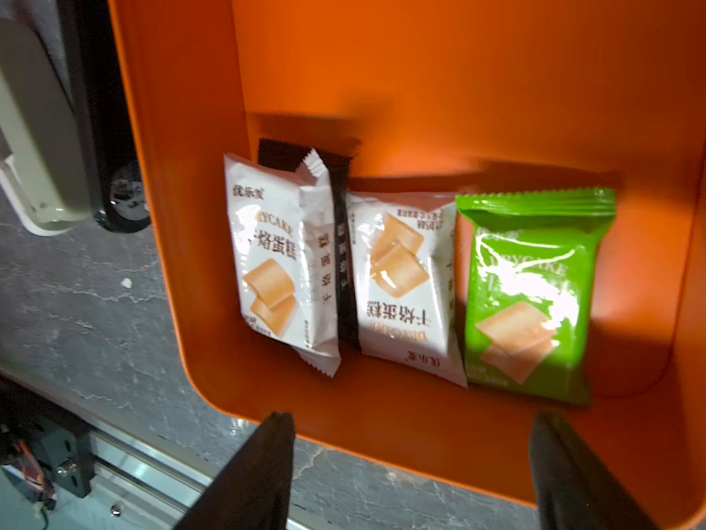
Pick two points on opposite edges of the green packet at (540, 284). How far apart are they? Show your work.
Physical size ~ 7.7 cm
Opposite edges: (536, 192), (546, 397)
Size in pixels = sqrt((546 - 536)**2 + (397 - 192)**2) = 205 px
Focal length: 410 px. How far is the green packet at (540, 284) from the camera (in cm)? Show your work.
Distance = focal length * physical size / size in pixels = 410 * 7.7 / 205 = 15.4 cm
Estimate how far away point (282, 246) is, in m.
0.16
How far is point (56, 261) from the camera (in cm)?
27.8
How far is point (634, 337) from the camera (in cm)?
15.9
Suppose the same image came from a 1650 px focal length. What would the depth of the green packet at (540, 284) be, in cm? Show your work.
Distance = focal length * physical size / size in pixels = 1650 * 7.7 / 205 = 62.0 cm
